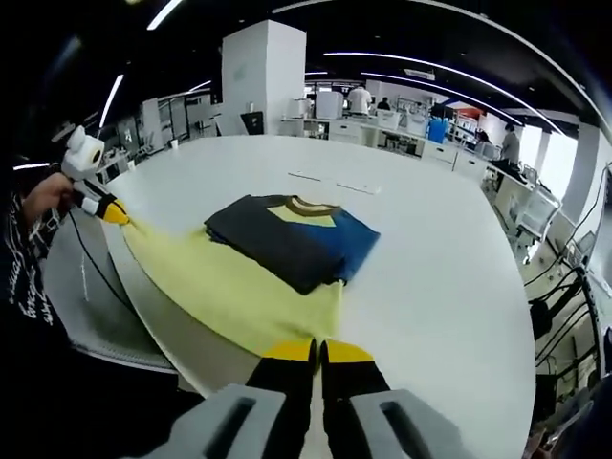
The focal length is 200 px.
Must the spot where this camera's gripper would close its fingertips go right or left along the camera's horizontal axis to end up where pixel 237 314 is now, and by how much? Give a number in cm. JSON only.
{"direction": "left", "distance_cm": 10.7}

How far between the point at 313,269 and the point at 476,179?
2.435 metres

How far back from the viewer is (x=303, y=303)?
0.867 feet

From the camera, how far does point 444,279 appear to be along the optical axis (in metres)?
0.297

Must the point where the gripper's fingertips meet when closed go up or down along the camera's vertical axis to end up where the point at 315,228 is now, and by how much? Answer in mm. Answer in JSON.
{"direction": "up", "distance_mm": 90}

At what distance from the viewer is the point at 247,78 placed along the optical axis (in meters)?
2.067

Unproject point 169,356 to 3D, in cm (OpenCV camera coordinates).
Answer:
(-19.0, 14.4, 18.1)

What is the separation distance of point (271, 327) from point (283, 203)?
12.39 inches

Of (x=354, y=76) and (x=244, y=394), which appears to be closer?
(x=244, y=394)

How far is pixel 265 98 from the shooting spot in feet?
7.214

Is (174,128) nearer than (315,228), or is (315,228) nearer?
(315,228)

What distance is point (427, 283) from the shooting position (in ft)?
0.955

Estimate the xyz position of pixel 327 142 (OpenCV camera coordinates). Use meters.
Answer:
(0.069, -0.599, 1.049)

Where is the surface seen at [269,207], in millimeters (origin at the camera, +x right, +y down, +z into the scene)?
(-106, -87, 446)

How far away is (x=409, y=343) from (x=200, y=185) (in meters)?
0.711

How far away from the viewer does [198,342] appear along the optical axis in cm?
20.5

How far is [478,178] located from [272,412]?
2.606 meters

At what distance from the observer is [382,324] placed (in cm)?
23.9

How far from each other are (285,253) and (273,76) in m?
3.059

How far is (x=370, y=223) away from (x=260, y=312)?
0.963 ft

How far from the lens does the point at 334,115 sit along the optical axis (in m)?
2.116

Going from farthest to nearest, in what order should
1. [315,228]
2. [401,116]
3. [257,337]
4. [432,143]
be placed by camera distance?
[401,116], [432,143], [315,228], [257,337]

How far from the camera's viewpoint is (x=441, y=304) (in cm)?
25.8

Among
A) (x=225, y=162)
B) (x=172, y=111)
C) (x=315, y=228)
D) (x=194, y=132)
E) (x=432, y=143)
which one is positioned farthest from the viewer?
(x=194, y=132)

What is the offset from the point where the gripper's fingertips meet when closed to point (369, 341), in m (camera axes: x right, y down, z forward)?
(0.055, 0.063, 0.094)

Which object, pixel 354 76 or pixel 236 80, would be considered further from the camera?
pixel 354 76

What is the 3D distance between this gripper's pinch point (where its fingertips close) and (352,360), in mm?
45
